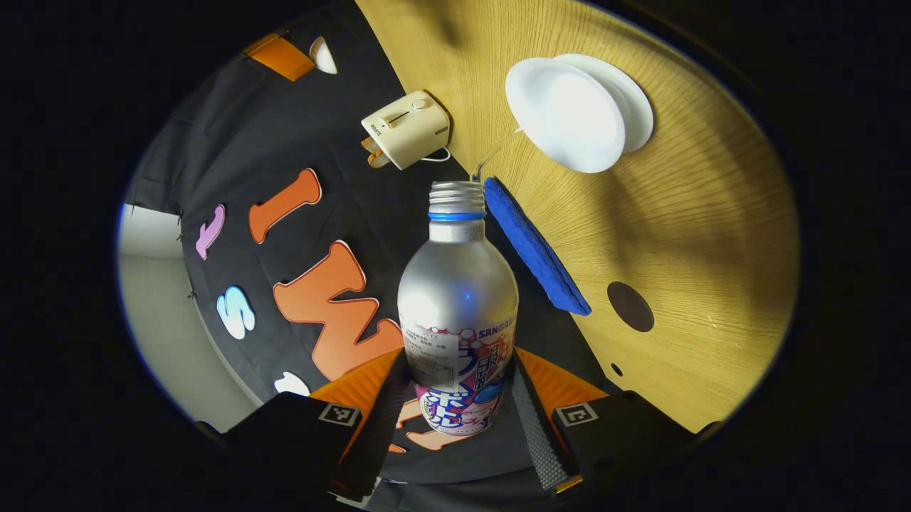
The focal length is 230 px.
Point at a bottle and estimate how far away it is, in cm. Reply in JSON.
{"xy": [457, 286], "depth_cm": 9.4}
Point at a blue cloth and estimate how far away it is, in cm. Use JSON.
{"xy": [532, 247], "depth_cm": 45.2}
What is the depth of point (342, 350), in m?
0.55
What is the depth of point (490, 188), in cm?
44.7
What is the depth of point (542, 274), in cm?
50.3
